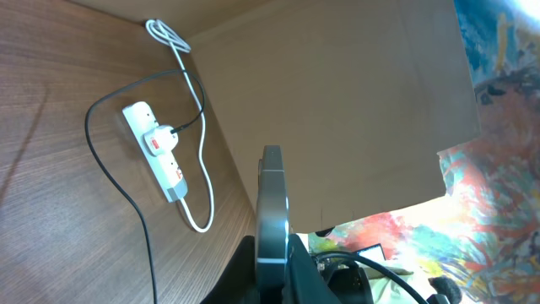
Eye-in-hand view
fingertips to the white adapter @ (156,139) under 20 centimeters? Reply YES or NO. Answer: NO
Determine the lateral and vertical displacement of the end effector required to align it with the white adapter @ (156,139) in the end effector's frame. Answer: 20.5 centimeters to the left, then 12.3 centimeters down
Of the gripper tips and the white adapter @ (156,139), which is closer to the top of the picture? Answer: the white adapter @ (156,139)
